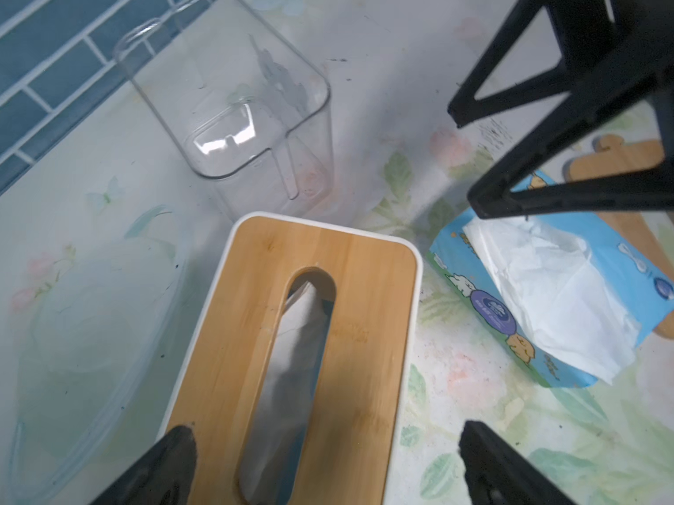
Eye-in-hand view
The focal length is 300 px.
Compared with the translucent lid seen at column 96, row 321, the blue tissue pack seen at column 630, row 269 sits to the right in the photo.
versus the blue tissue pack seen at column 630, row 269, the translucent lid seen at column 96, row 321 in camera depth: farther
